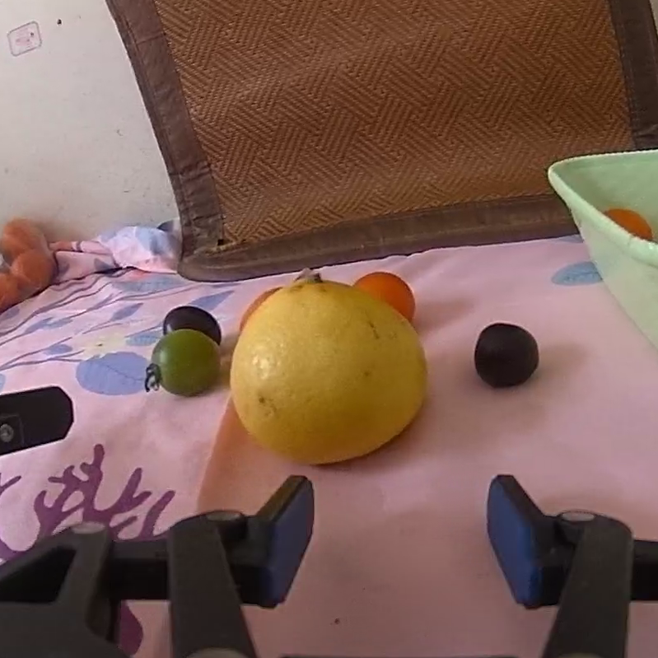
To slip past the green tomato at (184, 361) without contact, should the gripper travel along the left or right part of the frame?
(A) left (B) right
(B) right
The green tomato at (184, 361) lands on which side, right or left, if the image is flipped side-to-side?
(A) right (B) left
(A) right
